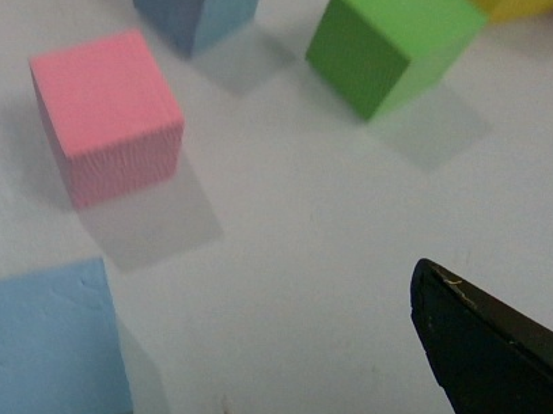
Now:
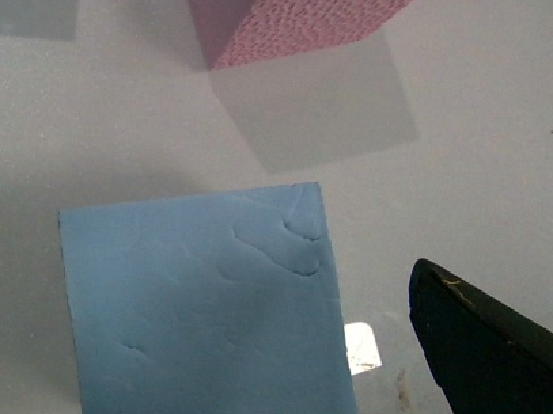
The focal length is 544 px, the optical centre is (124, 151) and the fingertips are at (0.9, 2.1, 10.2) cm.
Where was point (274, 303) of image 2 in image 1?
[76, 326]
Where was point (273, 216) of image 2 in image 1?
[75, 278]
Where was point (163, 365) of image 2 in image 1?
[12, 369]
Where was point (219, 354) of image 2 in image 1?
[44, 359]
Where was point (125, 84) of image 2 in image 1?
[21, 227]
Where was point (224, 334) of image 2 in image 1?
[47, 347]
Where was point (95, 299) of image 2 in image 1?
out of view
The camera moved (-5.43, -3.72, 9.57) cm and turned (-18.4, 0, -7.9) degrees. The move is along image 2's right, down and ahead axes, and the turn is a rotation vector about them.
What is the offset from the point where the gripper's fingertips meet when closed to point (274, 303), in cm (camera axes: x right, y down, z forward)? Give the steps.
Same point in image 1: (76, 326)
Lens distortion: small
Without the rotation = (76, 326) rotated by (18.4, 0, 7.9) degrees = (67, 138)
Parallax in x = 67 − 274 = -207 px
Pixels from centre = 67 − 124 = -57 px
Depth = (focal length × move right − pixels from centre × move ahead) / parallax = (544 × (-5.43) − (-57) × 9.57) / (-207) = (-2953.92 − (-545.49)) / (-207) = -2408.43 / (-207) = 11.6 cm
Right of the camera = (x − centre x) × depth / focal length = (274 − 124) × 11.6 / 544 = 3.2 cm
Down from the camera = (y − centre y) × depth / focal length = (303 − 151) × 11.6 / 544 = 3.2 cm
Offset = (right, down, depth) − fingertips = (3.2, 3.2, 11.6) − (0.9, 2.1, 10.2) = (2.3, 1.1, 1.4) cm
Between the fingers? maybe
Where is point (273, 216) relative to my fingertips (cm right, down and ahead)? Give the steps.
Same point in image 1: (75, 278)
Lens distortion: small
Without the rotation = (75, 278) rotated by (18.4, 0, 7.9) degrees = (71, 94)
Parallax in x = 71 − 273 = -202 px
Pixels from centre = 71 − 124 = -53 px
Depth = (focal length × move right − pixels from centre × move ahead) / parallax = (544 × (-5.43) − (-53) × 9.57) / (-202) = (-2953.92 − (-507.21)) / (-202) = -2446.71 / (-202) = 12.1 cm
Right of the camera = (x − centre x) × depth / focal length = (273 − 124) × 12.1 / 544 = 3.3 cm
Down from the camera = (y − centre y) × depth / focal length = (216 − 151) × 12.1 / 544 = 1.4 cm
Offset = (right, down, depth) − fingertips = (3.3, 1.4, 12.1) − (0.9, 2.1, 10.2) = (2.4, -0.7, 1.9) cm
Between the fingers? no
